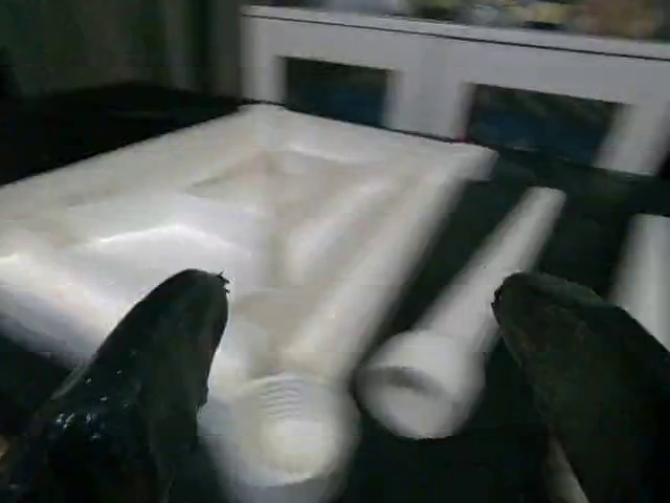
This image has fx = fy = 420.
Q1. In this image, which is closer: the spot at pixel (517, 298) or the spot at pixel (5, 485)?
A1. That's the spot at pixel (5, 485).

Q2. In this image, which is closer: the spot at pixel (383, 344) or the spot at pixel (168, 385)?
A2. That's the spot at pixel (168, 385).

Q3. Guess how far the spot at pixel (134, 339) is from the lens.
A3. About 69 mm from the camera.

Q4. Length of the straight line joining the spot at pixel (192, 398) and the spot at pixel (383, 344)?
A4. About 232 mm apart.

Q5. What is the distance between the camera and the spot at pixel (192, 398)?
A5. Approximately 81 mm.

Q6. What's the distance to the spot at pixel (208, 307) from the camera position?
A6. Roughly 89 mm from the viewpoint.

